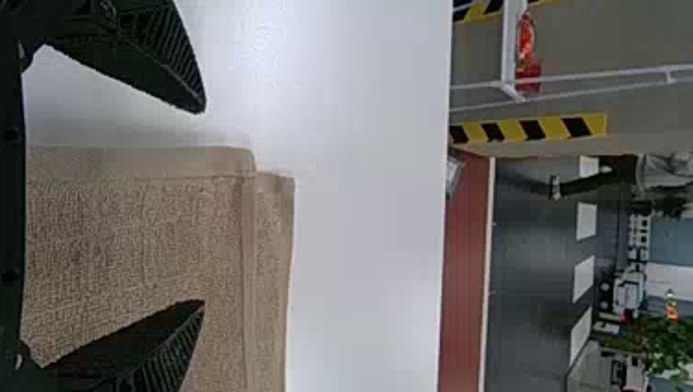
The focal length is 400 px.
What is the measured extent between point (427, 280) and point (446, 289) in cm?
215.7

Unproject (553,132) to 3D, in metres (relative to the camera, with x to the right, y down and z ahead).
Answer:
(0.956, -0.294, 1.814)

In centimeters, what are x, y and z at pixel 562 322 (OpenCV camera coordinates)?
(285.5, 167.3, 511.6)

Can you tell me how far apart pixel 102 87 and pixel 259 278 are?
131 millimetres

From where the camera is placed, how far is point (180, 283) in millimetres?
211

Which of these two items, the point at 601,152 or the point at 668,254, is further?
the point at 668,254

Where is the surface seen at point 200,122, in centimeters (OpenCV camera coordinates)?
(-8.2, -4.1, 22.9)

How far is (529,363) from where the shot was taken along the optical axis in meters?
3.89

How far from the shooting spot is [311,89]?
0.971 ft

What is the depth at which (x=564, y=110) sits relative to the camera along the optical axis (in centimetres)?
176.6

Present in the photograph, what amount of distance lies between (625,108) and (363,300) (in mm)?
1775

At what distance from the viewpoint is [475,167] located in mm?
2688

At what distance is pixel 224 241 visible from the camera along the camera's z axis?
0.23 metres

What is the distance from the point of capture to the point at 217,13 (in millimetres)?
234

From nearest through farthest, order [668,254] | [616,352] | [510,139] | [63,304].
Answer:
1. [63,304]
2. [510,139]
3. [616,352]
4. [668,254]

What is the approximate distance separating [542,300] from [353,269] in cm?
455.2

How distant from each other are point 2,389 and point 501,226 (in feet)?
10.92

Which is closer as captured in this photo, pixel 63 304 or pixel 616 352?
pixel 63 304

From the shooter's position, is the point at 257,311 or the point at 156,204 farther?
the point at 257,311

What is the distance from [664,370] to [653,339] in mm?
542

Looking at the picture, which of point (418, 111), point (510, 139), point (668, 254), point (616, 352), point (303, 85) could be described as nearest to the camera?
point (303, 85)

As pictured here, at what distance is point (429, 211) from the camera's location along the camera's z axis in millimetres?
437

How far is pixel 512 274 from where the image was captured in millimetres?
3404
